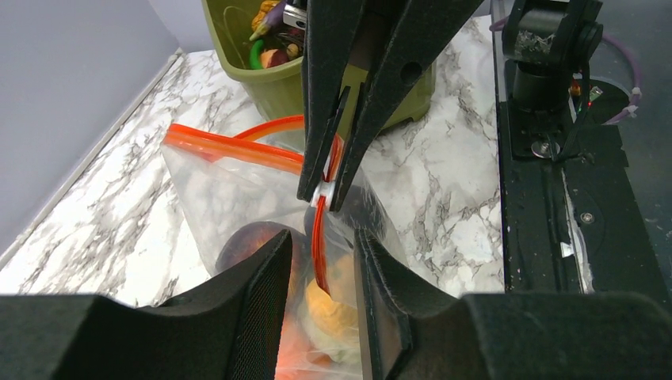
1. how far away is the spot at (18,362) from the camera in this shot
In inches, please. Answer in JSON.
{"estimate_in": 1.2}
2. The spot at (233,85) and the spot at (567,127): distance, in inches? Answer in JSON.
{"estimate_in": 22.7}
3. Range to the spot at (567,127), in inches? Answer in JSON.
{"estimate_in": 16.1}
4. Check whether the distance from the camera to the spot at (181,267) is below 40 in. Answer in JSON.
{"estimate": true}
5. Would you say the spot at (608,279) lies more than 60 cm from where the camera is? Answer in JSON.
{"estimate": false}
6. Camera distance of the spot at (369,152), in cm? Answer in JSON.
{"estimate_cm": 47.9}
